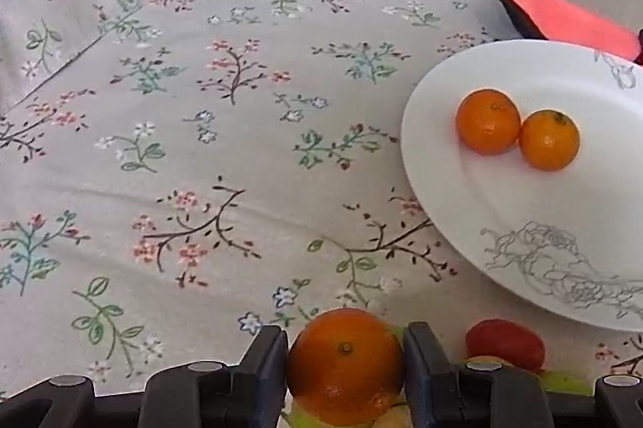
Before I do anything, I need to know how wide the small orange at pixel (488,116) is. No need to be exact.
Approximately 3 centimetres.
From this vantage point, how far off is the white plate at pixel (625,238)? No need to be exact.
Approximately 29 centimetres.
From this vantage point, how far off is the small orange at pixel (488,116)? No need to be exact.
Approximately 30 centimetres.
